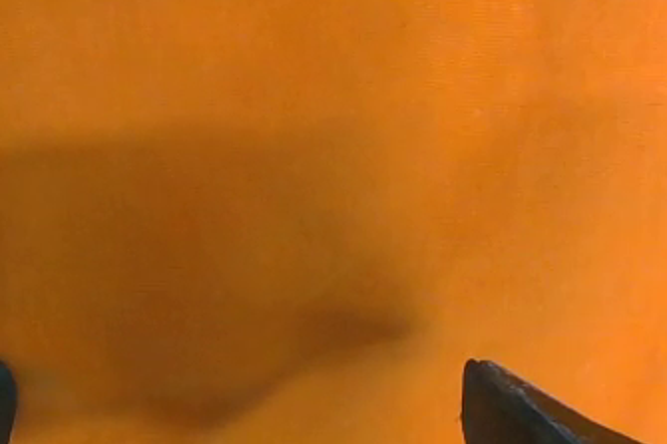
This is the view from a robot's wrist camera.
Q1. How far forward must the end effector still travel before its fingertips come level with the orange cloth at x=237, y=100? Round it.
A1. 3 centimetres

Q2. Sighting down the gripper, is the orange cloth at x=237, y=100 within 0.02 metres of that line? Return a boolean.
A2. false

